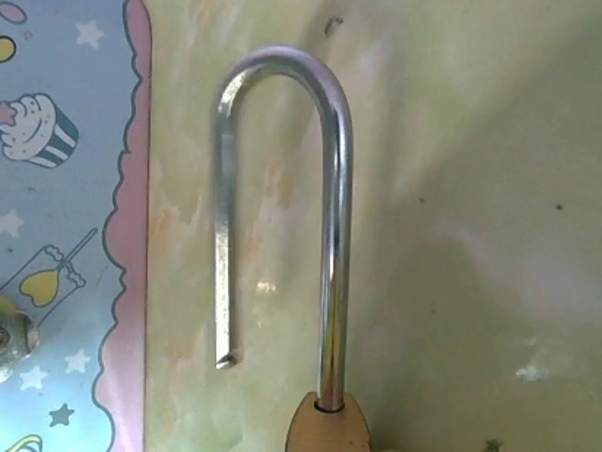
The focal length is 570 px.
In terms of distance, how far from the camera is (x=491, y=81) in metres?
0.07

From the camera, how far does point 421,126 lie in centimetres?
8.4

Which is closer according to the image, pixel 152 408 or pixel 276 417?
pixel 276 417

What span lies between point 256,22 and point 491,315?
0.07 metres

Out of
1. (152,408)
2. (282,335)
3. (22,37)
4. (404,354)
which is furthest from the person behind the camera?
(152,408)

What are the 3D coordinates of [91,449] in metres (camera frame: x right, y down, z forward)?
(-0.060, 0.063, 0.159)

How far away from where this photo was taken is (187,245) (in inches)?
5.64

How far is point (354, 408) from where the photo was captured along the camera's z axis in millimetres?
89

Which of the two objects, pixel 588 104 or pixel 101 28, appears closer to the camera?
pixel 588 104

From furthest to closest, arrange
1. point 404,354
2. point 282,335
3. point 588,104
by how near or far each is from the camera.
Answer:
point 282,335, point 404,354, point 588,104

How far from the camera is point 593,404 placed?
0.214ft

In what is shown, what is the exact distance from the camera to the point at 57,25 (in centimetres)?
13.9

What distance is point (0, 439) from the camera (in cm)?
14.1

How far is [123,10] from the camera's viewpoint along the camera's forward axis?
149 millimetres

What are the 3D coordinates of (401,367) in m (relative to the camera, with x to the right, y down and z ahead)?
(0.016, 0.023, 0.089)

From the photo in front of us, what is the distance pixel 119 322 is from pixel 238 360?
0.160 feet

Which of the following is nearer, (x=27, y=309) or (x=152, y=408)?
(x=27, y=309)

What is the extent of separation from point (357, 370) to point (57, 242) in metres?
0.09

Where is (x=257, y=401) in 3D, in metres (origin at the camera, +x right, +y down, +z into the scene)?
(-0.009, 0.038, 0.122)

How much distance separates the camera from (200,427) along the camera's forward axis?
14.4cm

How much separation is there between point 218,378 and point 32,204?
6.2cm

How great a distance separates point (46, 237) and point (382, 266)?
0.09 metres

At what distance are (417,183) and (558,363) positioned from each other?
32 mm
